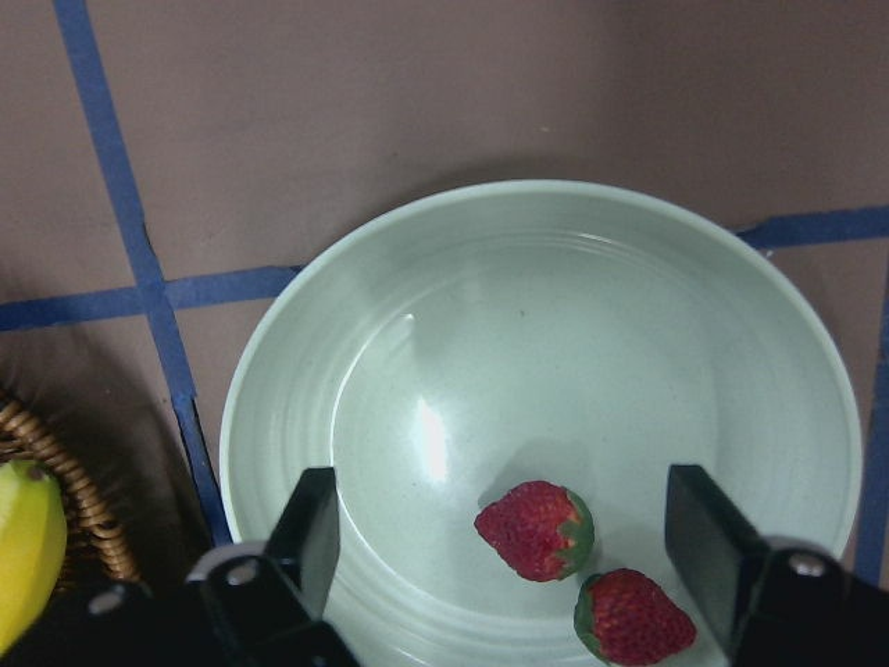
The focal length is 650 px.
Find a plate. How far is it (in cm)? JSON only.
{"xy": [556, 320], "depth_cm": 20.5}
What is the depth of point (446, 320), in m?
0.207
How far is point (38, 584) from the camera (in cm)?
18.7
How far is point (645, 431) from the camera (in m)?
0.215
